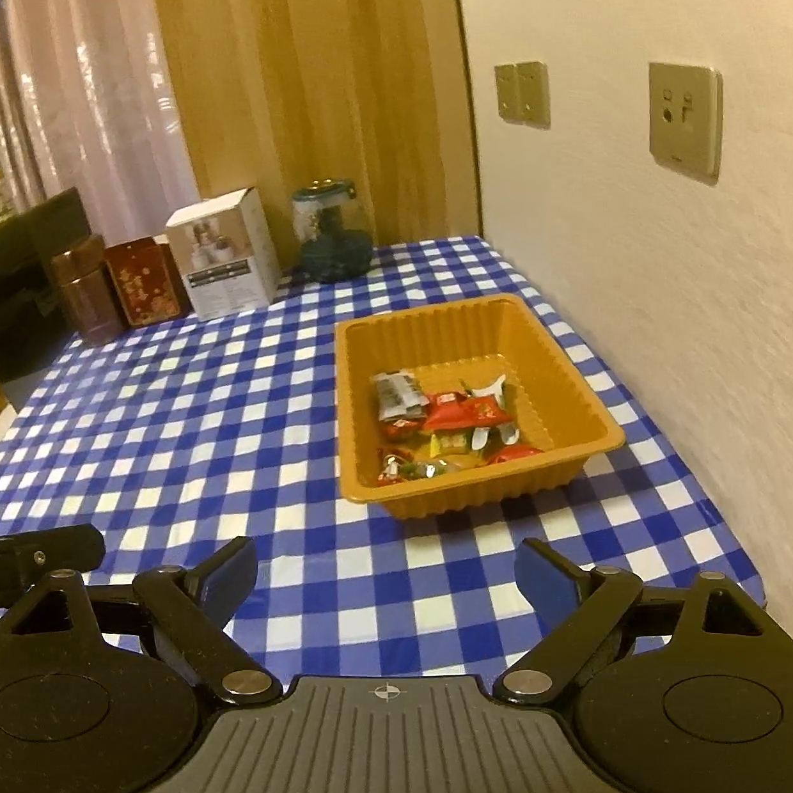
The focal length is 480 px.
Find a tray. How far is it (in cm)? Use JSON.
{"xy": [541, 483], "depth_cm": 37.1}
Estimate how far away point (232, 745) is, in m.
0.04
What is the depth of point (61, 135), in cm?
119.6
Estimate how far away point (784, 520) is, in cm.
25.4
